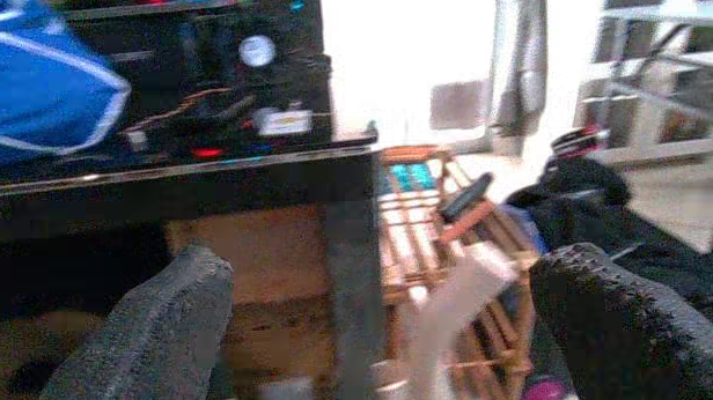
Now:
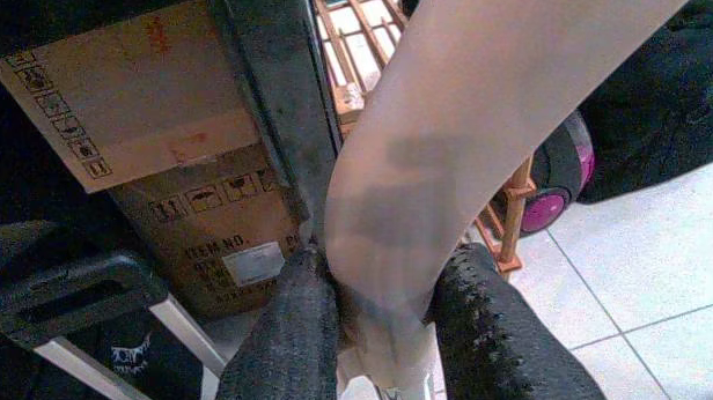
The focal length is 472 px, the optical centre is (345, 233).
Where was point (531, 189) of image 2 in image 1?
[529, 368]
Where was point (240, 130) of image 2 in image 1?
[311, 283]
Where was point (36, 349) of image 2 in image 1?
out of view
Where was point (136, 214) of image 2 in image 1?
hidden
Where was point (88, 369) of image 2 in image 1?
out of view
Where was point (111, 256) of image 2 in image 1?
hidden
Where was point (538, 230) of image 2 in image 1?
out of view
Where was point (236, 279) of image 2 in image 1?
out of view
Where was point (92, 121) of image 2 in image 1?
hidden
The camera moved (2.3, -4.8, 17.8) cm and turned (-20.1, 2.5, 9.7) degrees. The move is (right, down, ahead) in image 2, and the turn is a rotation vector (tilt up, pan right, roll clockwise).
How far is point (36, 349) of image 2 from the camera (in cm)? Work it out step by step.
Match in image 1: out of view, so can't triangulate
Estimated depth ~ 47.3 cm
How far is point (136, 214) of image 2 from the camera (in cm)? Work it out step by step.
Match in image 1: hidden, so can't triangulate
Estimated depth ~ 65.8 cm
